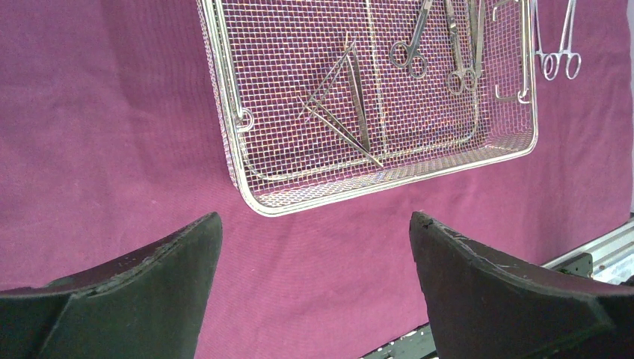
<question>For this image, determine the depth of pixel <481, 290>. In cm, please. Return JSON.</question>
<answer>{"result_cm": 8.5}</answer>
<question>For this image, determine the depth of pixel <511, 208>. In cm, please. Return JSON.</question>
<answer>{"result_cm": 46.3}</answer>
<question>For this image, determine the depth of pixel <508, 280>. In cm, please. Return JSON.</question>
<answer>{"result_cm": 7.2}</answer>
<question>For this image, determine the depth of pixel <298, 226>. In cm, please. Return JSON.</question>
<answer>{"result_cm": 32.0}</answer>
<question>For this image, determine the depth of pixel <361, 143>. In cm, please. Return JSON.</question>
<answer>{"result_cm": 34.5}</answer>
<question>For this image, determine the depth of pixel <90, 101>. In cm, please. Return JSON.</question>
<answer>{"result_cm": 23.8}</answer>
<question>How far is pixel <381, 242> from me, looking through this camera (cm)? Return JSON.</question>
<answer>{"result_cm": 36.6}</answer>
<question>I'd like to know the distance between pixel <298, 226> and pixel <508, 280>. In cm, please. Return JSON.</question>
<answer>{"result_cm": 25.7}</answer>
